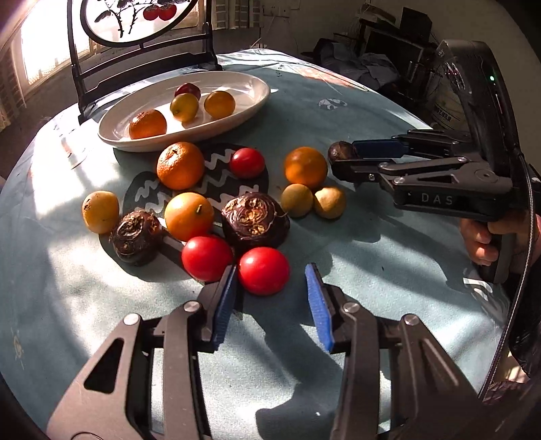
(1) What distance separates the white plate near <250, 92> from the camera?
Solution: 29.1 centimeters
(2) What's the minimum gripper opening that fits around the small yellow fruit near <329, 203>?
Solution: 2.5 centimeters
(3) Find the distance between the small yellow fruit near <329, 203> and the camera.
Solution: 15.4 centimeters
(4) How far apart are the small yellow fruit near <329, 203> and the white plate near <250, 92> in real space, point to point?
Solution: 24.4 centimeters
